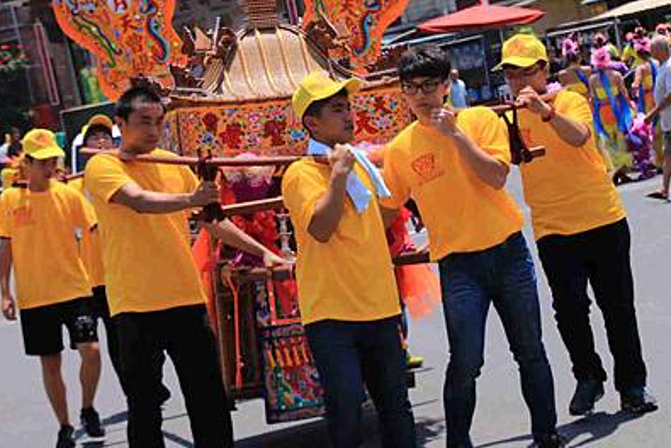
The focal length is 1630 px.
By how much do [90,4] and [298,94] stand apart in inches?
104

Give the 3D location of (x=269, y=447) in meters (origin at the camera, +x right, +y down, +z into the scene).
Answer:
(-0.35, 1.19, 8.71)

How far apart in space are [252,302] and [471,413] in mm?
1894

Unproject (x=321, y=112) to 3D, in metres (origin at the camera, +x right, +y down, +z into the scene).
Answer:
(-0.05, -0.45, 6.53)

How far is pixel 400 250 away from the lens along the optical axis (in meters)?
8.31

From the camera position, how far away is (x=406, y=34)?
4383 centimetres

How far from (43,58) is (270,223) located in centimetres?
2419

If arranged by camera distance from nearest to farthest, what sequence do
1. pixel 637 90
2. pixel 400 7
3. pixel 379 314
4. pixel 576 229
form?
pixel 379 314 → pixel 576 229 → pixel 400 7 → pixel 637 90

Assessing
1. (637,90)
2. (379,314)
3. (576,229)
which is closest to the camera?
(379,314)

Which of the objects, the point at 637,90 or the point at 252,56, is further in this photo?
the point at 637,90

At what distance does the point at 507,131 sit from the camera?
6932 millimetres

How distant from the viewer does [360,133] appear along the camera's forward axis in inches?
351

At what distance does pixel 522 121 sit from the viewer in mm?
7874

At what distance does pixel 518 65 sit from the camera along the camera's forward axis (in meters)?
7.55

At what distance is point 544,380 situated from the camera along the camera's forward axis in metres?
6.82

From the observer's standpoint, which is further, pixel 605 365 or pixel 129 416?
pixel 605 365

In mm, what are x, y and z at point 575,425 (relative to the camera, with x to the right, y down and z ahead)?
(1123, 944, 7622)

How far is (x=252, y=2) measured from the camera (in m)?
9.27

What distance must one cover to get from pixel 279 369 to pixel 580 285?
154cm

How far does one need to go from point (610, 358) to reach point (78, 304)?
10.5 feet

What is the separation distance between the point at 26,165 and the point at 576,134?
3.89 meters

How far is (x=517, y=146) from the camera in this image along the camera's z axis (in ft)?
23.0

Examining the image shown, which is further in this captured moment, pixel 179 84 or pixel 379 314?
pixel 179 84
